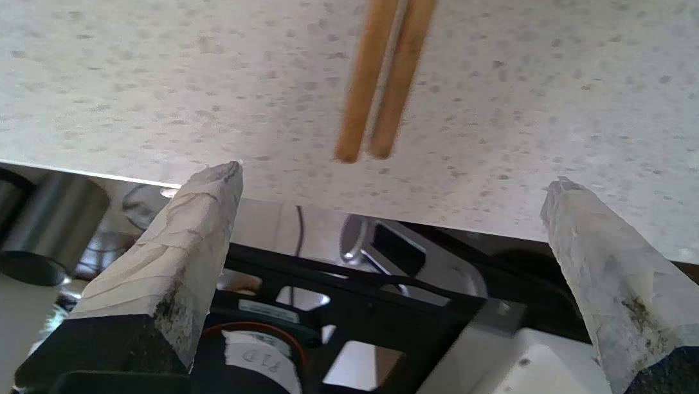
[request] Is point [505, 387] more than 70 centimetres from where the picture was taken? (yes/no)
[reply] No.
